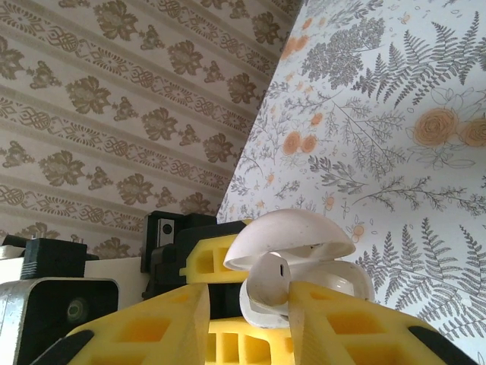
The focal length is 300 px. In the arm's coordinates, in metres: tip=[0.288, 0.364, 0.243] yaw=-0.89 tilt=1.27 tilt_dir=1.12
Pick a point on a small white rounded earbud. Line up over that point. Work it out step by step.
Small white rounded earbud: pixel (266, 293)
Going straight down, the gripper lands at: (251, 295)
Offset right in the picture ≈ 0.004 m
Offset up in the picture ≈ 0.000 m
Picture right, in the arm's axes = (cos(yaw), sin(yaw)) = (cos(-0.89), sin(-0.89)) = (0.629, -0.777)
Picture up, in the arm's axes = (-sin(yaw), cos(yaw)) = (0.777, 0.629)
Move = offset right × picture right + offset up × picture up = 0.004 × (0.629, -0.777) + 0.000 × (0.777, 0.629) = (0.003, -0.003) m
New position = tip + move = (0.288, 0.364) + (0.003, -0.003) = (0.291, 0.361) m
Length of the move = √(0.003² + (-0.003)²) = 0.004 m
Lined up already (within 0.02 m)? 0.004 < 0.02, so yes
